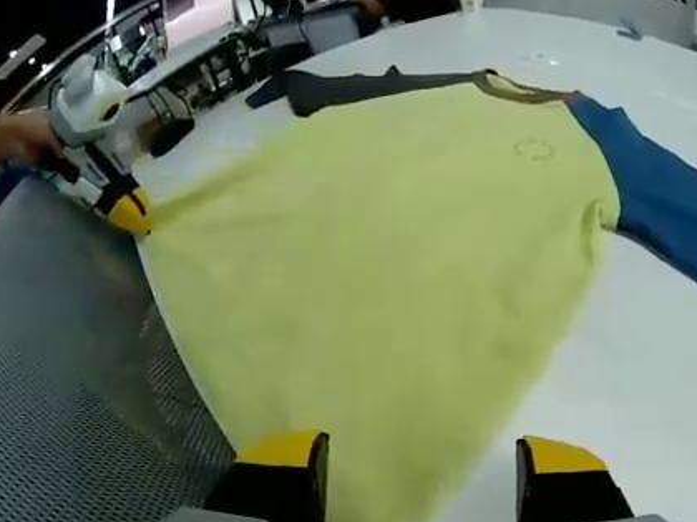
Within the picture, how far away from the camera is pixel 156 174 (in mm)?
473

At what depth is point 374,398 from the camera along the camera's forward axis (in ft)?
0.506

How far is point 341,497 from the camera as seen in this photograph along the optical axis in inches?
4.96

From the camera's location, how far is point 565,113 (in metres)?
0.277

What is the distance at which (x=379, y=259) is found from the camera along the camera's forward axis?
0.698 feet

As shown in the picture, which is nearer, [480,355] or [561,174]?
[480,355]

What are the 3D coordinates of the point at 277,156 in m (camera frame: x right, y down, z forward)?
(-0.076, -0.109, 0.354)

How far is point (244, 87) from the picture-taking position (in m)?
0.877

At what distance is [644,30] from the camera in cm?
134.5

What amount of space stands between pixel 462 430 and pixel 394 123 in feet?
0.962

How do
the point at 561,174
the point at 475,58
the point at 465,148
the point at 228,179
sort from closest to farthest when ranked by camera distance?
1. the point at 561,174
2. the point at 465,148
3. the point at 228,179
4. the point at 475,58

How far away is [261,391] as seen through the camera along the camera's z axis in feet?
0.574

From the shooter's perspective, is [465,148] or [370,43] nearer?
[465,148]

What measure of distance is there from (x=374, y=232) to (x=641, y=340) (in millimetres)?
174

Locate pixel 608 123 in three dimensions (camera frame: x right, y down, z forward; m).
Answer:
(0.238, -0.138, 0.248)

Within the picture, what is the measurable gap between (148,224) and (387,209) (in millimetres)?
264

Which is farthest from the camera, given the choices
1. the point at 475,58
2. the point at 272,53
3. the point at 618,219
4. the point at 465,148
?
the point at 272,53

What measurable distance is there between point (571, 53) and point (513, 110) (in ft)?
1.042

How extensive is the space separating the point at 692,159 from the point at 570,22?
0.749 m

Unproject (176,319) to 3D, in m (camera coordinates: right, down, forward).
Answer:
(-0.129, 0.040, 0.237)

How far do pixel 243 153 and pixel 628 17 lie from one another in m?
2.701

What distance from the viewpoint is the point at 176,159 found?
48.7 cm

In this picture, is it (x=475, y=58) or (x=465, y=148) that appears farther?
(x=475, y=58)
